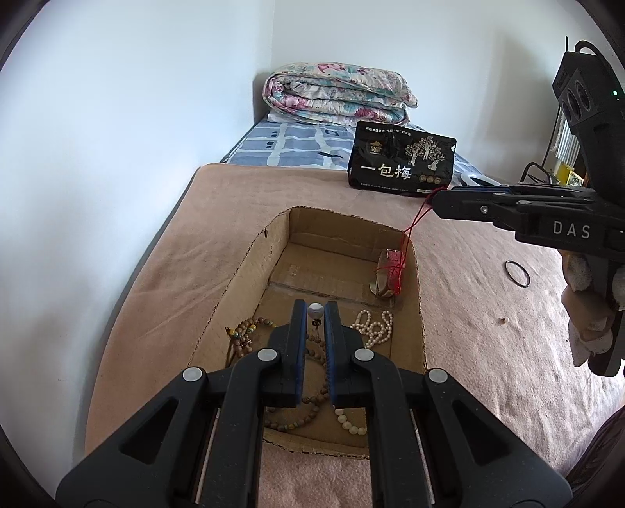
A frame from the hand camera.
### From the camera, how far is the pink watch near (389, 274)?
24.9 centimeters

### what depth is the pink blanket near (488, 313) at
27.1 centimeters

### please estimate depth for the cardboard box near (242, 274)
23.0 centimeters

### So how far is the pearl stud earring near (315, 311) from the cardboard box near (242, 274)?
13.3 centimeters

### Which one is less deep in the scene, the pearl stud earring near (315, 311) or the folded quilt near (336, 94)?
The pearl stud earring

### Need depth of the black snack bag near (402, 164) from the camera.
46.7 centimeters

### What is the distance between the camera and the spot at pixel (186, 321)?
23.5 centimeters

